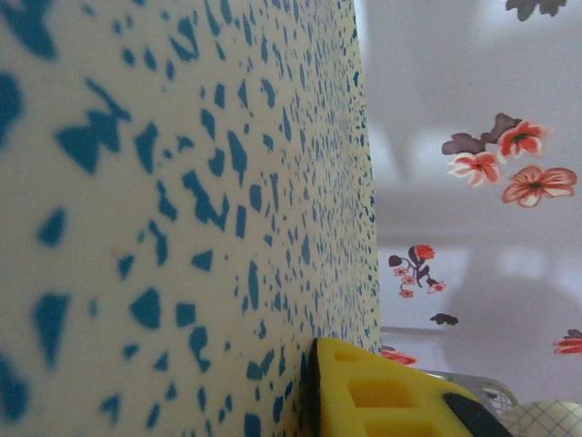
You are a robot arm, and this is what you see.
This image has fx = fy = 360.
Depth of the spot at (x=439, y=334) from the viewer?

~61.4 centimetres

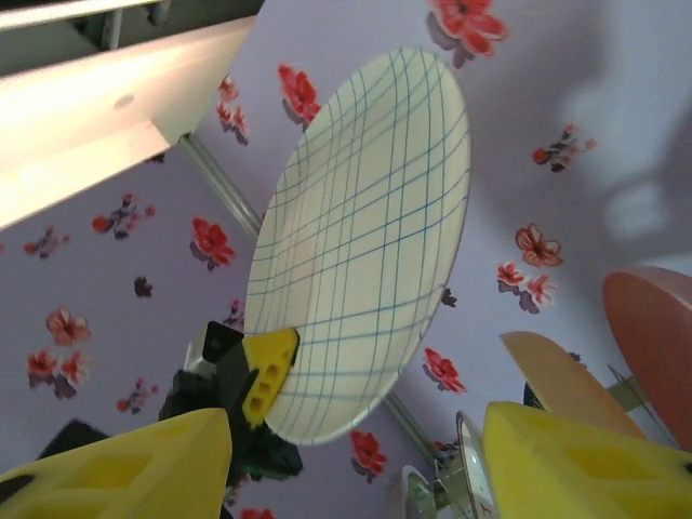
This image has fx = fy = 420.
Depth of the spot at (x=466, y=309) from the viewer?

~71.6 centimetres

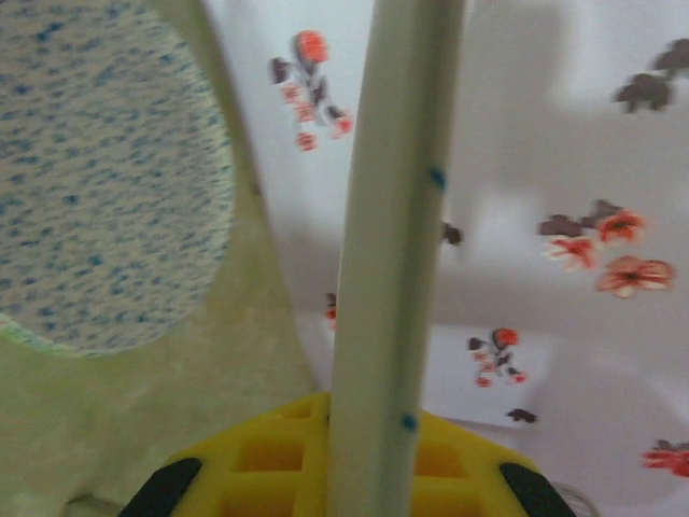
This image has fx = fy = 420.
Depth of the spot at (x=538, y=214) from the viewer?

~43.3 centimetres

